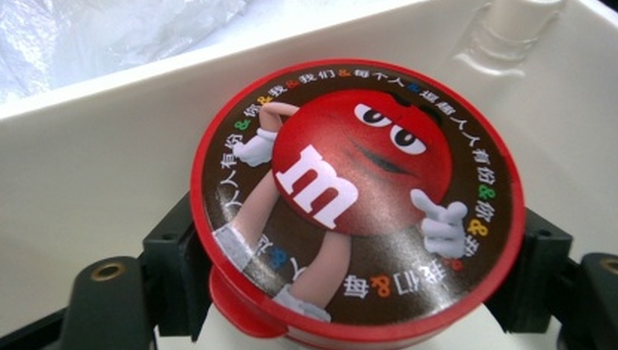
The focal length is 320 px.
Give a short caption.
A robot gripper holds a round M&M's container over a white bin.
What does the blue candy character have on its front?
The character is red; it has a white "m".
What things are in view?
A round candy container, black gripper fingers, a white bin and some clear crinkled plastic.
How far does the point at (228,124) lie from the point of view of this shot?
2.4 inches
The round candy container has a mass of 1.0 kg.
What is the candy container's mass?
1.0 kg
